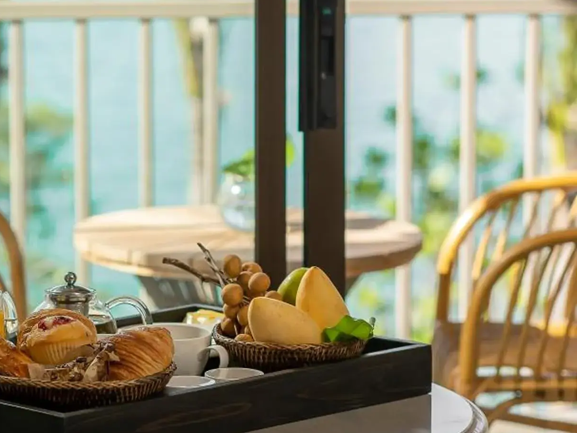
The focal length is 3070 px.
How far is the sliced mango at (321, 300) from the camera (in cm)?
309.7
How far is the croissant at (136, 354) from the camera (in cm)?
291.6
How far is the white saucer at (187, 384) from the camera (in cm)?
298.8
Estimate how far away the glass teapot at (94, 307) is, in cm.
308.4
